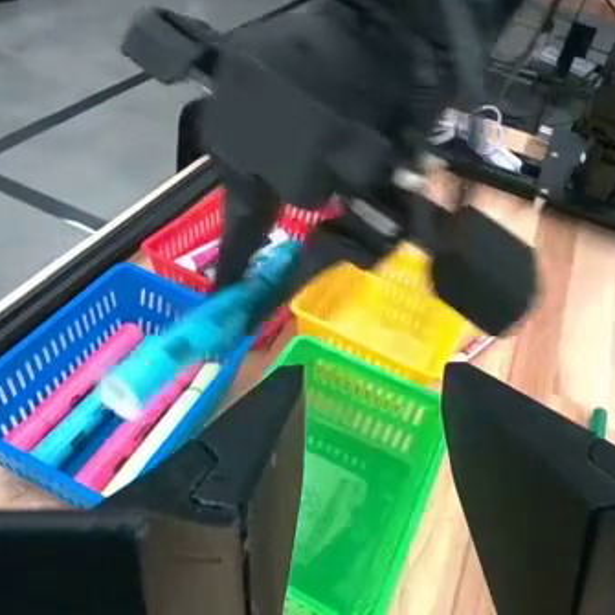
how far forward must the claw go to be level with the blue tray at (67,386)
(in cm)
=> 23.4 cm
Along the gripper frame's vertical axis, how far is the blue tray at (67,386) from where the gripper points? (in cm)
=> Down 13.0 cm
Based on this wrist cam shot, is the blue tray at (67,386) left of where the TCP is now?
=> Yes
